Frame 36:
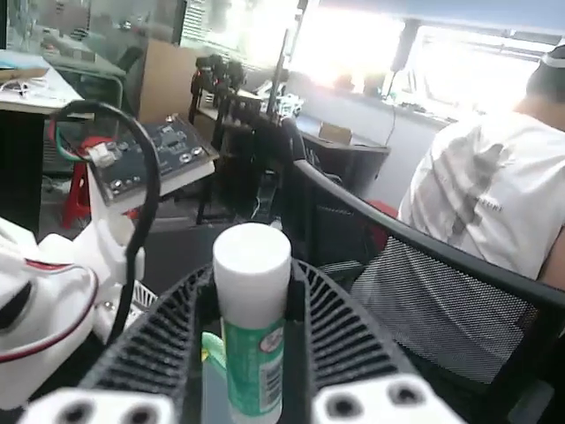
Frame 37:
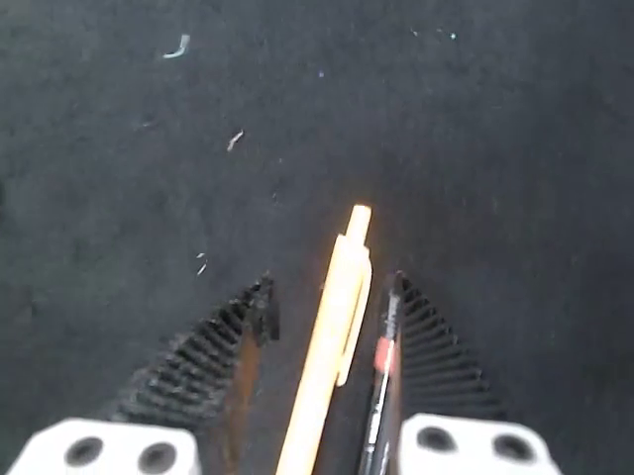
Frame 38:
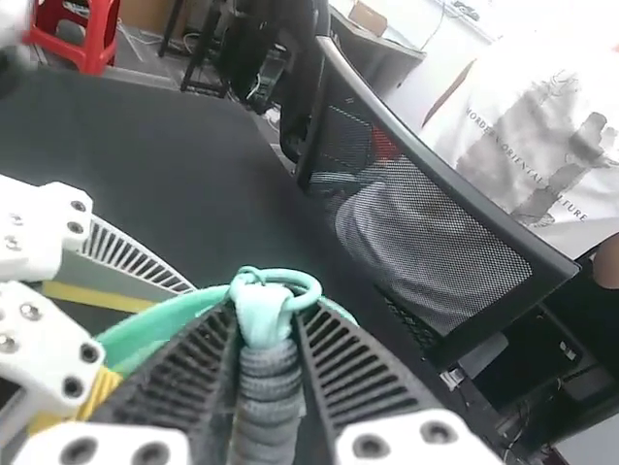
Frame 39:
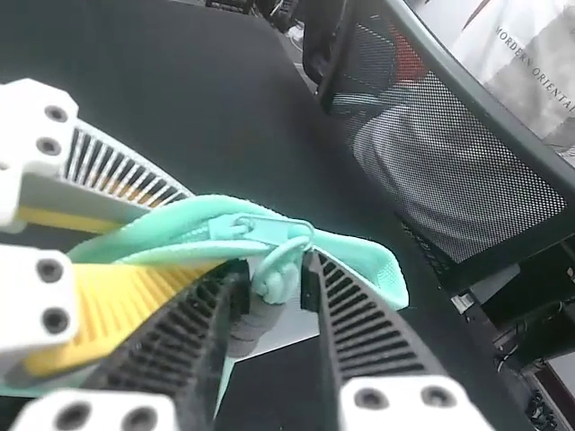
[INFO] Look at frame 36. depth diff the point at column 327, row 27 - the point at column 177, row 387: 241.9 cm
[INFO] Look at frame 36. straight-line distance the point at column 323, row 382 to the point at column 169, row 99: 240.9 cm
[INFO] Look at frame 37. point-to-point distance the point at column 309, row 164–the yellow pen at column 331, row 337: 5.6 cm
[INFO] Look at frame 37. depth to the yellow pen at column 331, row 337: 14.5 cm
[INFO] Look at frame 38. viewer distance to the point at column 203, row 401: 8.4 cm
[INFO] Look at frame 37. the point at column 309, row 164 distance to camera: 14.0 cm
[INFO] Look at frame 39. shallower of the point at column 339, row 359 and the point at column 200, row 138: the point at column 339, row 359
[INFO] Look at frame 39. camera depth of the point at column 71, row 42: 46.8 cm
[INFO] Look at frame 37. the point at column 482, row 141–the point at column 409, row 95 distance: 2.6 cm
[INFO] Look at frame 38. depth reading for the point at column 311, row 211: 65.6 cm
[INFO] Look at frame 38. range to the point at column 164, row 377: 8.7 cm
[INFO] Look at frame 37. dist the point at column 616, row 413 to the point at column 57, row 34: 21.9 cm
